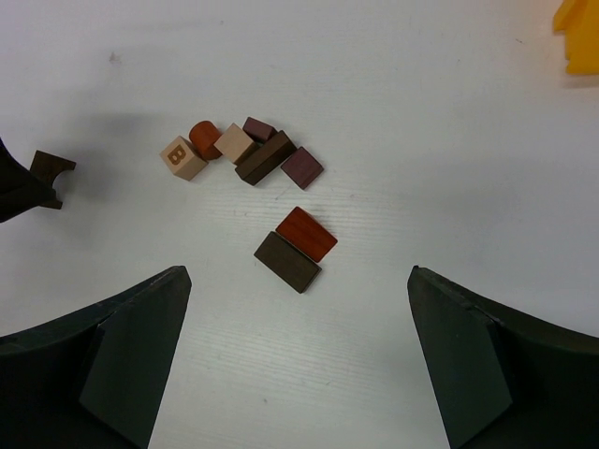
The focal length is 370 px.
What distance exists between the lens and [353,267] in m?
0.342

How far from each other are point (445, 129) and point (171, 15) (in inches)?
13.09

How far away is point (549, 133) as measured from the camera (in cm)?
31.4

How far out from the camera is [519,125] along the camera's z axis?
0.320 m

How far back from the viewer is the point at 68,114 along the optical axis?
44.3 cm

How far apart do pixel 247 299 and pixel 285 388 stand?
0.091m

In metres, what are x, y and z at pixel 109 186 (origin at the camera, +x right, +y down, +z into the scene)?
(-0.213, -0.041, 0.417)

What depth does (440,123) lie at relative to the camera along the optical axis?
337 mm

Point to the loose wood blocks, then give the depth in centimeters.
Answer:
(238, 150), 35.2 centimeters

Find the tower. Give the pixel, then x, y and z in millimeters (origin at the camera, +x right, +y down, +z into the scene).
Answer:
(295, 248), at (-1, 24, 346)

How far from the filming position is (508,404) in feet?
0.253

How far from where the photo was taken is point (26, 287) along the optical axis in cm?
43.0

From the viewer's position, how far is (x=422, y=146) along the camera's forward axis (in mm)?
339

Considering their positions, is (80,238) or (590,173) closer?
(590,173)

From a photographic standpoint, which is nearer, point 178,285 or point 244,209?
point 178,285

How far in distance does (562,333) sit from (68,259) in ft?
1.534

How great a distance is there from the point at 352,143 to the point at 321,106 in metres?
0.051

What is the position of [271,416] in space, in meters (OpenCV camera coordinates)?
(-0.023, 0.183, 0.345)
